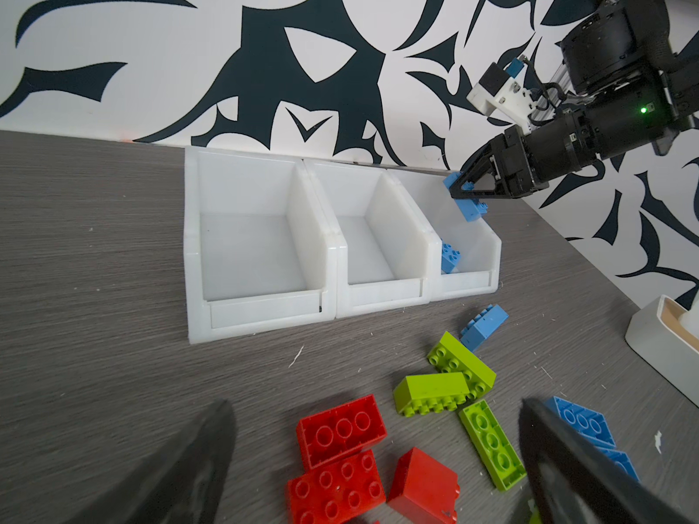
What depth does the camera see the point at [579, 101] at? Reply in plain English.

It's about 308 mm away.

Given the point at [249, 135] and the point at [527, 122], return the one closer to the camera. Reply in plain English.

The point at [527, 122] is closer.

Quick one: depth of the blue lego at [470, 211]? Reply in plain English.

It's roughly 374 mm from the lens.

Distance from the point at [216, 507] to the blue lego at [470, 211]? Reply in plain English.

I get 369 mm.

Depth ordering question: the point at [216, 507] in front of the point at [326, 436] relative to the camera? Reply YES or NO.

YES

